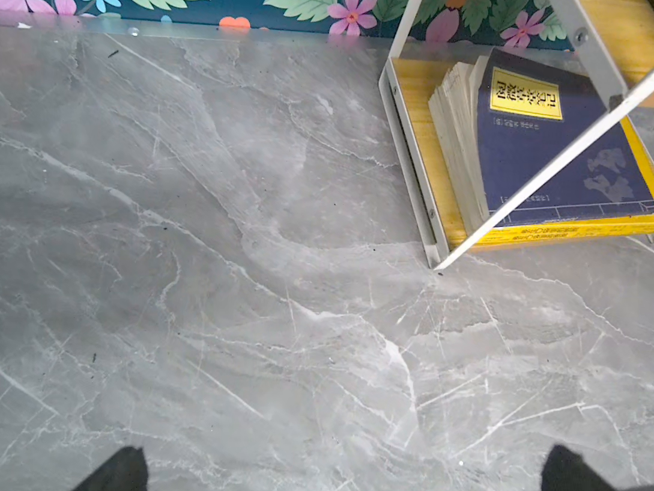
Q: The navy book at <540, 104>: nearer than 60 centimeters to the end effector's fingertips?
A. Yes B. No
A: A
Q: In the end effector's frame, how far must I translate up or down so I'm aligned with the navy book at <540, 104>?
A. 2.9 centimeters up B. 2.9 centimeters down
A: A
